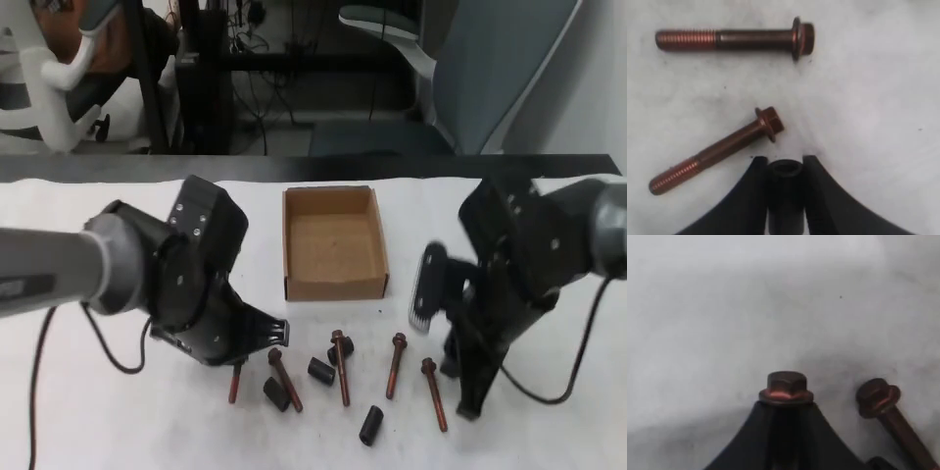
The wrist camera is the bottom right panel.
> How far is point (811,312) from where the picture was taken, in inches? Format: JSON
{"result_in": 5.7}
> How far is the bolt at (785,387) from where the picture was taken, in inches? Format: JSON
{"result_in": 4.3}
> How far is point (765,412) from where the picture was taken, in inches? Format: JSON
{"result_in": 4.1}
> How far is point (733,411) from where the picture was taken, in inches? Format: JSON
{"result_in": 5.6}
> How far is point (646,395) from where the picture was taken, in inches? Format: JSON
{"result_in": 5.3}
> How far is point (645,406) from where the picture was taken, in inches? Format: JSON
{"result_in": 5.3}
